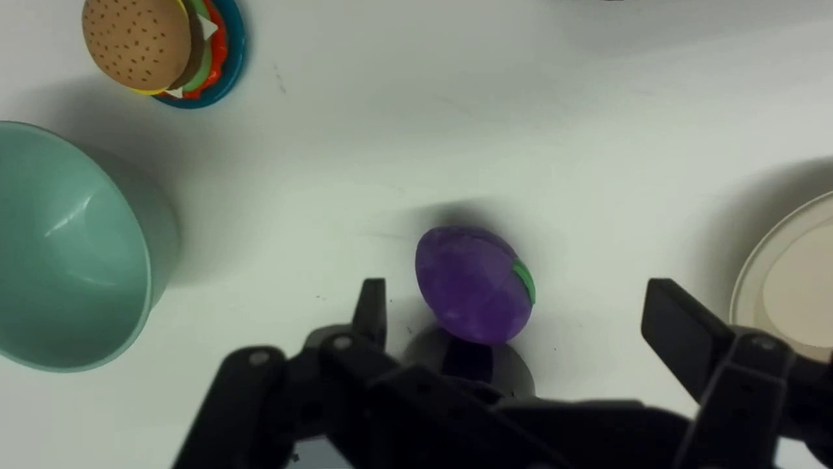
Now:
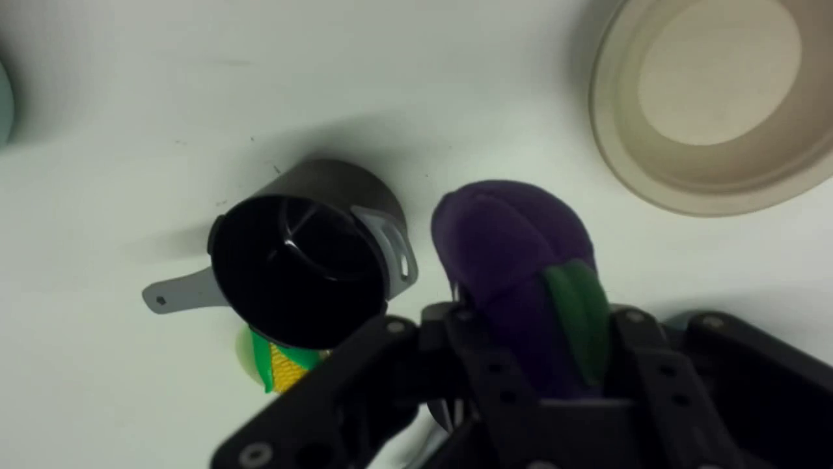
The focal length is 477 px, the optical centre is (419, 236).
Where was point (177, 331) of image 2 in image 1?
hidden
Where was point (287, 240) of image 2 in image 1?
hidden
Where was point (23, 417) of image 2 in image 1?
out of view
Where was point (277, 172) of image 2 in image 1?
[409, 332]
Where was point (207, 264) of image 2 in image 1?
hidden
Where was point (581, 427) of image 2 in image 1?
on the gripper
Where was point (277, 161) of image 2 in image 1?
[412, 322]
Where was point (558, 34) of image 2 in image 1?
[694, 244]
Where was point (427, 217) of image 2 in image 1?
[549, 385]
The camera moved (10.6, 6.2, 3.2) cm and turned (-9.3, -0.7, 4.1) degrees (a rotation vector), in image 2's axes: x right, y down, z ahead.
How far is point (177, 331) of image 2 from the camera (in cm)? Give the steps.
Match in image 1: hidden, so can't triangulate
Depth by eye ≈ 44.9 cm
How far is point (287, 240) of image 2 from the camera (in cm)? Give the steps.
Match in image 1: hidden, so can't triangulate
Depth by eye ≈ 37.1 cm
